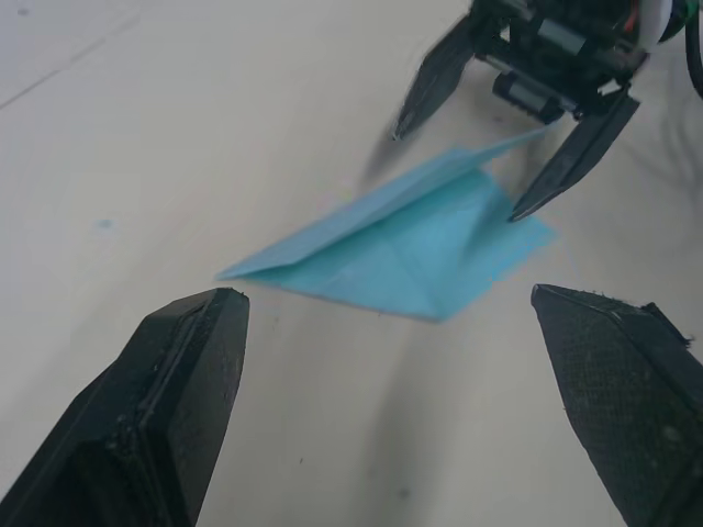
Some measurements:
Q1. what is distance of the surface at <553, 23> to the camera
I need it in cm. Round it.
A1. Approximately 18 centimeters.

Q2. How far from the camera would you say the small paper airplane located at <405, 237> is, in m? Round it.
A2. Approximately 0.21 meters.

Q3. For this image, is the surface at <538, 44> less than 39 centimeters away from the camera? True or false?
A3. True.

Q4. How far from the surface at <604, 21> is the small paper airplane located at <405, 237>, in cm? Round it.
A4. Approximately 12 centimeters.

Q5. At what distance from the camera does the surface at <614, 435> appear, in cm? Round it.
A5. Approximately 7 centimeters.

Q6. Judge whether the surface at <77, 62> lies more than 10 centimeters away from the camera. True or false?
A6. True.

